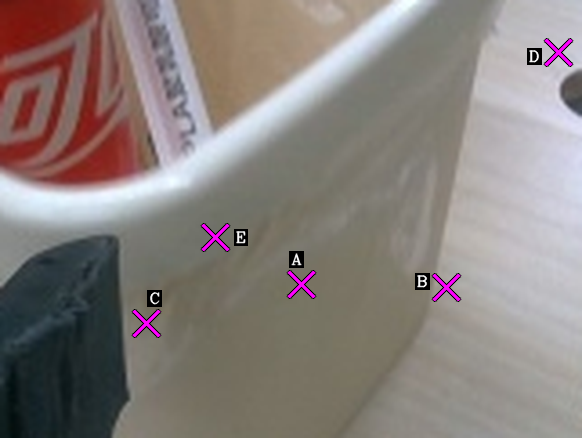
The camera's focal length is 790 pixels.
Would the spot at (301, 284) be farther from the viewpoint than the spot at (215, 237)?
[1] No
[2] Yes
2
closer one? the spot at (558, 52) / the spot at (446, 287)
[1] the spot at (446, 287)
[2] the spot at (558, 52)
1
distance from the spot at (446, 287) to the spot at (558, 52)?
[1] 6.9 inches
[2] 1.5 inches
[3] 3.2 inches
1
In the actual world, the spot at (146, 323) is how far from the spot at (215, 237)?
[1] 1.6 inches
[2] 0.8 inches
2
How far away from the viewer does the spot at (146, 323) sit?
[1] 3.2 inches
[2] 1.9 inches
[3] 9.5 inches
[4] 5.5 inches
4
